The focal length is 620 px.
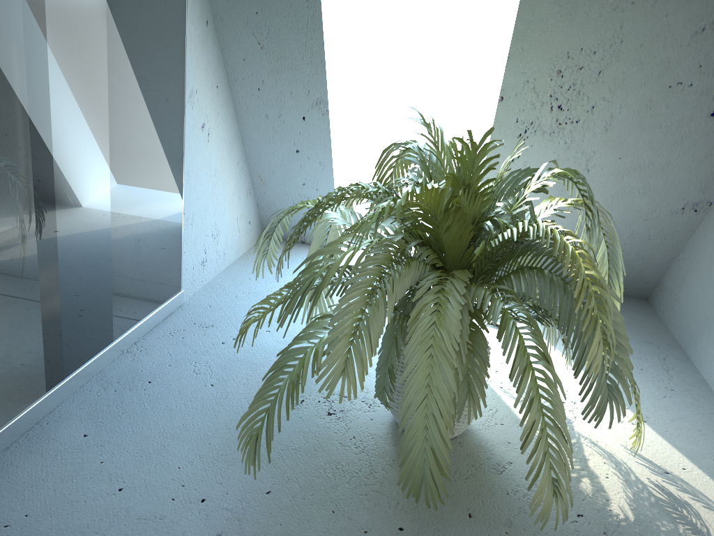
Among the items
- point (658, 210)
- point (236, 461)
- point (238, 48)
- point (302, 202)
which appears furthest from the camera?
point (658, 210)

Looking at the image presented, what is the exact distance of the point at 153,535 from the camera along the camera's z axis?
1318mm

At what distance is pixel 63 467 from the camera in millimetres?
1486

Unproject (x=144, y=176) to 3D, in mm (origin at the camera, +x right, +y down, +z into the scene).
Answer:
(-681, -294, 1985)

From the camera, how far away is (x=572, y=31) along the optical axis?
2.03 meters

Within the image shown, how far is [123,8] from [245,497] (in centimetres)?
134

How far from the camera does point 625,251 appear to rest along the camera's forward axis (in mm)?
2858

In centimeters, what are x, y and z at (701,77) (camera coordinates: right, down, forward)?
(115, -64, 207)

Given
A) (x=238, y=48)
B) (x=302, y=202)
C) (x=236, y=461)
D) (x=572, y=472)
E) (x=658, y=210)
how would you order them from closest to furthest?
1. (x=236, y=461)
2. (x=572, y=472)
3. (x=302, y=202)
4. (x=238, y=48)
5. (x=658, y=210)

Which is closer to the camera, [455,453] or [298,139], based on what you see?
[455,453]

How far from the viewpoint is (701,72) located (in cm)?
205

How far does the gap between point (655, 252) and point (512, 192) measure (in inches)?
59.8

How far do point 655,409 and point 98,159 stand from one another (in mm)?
1920

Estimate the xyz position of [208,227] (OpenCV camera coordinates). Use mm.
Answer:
(-620, -168, 2586)

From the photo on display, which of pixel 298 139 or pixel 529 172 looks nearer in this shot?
pixel 529 172

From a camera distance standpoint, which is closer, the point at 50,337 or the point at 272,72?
the point at 50,337

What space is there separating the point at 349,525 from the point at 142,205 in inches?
47.1

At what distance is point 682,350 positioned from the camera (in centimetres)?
256

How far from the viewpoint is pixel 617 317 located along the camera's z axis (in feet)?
4.50

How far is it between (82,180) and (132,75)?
375 millimetres

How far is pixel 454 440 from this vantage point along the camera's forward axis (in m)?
1.77

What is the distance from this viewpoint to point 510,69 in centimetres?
220

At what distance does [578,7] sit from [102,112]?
148 centimetres
